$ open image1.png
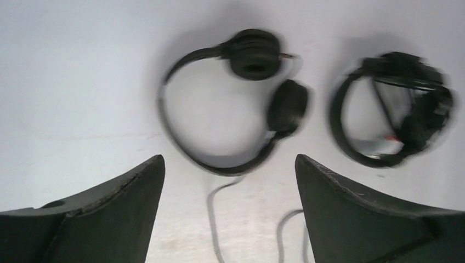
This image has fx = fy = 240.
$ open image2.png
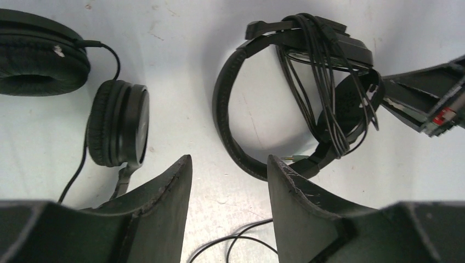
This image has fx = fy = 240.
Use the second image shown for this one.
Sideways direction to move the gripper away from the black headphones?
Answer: right
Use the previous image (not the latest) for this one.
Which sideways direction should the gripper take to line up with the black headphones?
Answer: right
